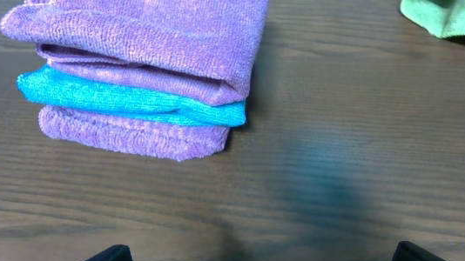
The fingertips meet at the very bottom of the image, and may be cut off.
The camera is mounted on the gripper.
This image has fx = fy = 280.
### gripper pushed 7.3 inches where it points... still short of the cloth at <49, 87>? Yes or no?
No

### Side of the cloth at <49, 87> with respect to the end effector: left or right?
left

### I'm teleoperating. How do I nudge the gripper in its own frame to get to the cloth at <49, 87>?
Left by 5.6 inches, up by 1.2 inches, forward by 4.7 inches

